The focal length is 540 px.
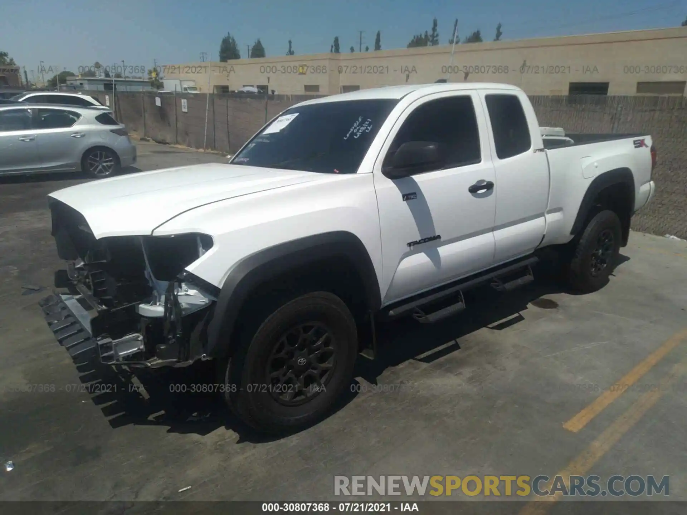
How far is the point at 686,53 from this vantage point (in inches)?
1218

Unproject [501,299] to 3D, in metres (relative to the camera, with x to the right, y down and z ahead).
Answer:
(1.68, 0.44, 5.71)

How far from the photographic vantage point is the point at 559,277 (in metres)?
5.77

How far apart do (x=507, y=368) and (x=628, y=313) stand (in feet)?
6.28

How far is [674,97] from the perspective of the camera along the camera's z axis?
25.4 ft

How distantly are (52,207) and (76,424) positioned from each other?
148 centimetres

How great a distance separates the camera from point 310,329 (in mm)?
3340

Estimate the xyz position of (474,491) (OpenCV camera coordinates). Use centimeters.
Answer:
(72, 128, 294)

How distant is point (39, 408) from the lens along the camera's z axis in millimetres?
3648

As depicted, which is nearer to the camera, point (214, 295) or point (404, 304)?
point (214, 295)

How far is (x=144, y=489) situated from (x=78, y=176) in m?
11.8

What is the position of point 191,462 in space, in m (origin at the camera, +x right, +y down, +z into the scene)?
(-0.89, 1.19, 3.14)

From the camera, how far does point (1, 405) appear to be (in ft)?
12.0

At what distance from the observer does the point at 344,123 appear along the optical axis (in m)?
4.02

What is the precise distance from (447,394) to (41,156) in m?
11.3

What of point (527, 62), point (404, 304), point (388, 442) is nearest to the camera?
point (388, 442)

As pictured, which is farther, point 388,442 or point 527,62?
point 527,62

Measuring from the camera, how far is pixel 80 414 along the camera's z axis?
3.59 meters

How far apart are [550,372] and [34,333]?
438 centimetres

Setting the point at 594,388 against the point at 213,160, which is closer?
the point at 594,388

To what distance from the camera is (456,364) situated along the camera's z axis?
425cm

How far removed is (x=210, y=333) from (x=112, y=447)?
111 cm

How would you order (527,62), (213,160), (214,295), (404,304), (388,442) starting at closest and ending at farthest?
(214,295), (388,442), (404,304), (213,160), (527,62)
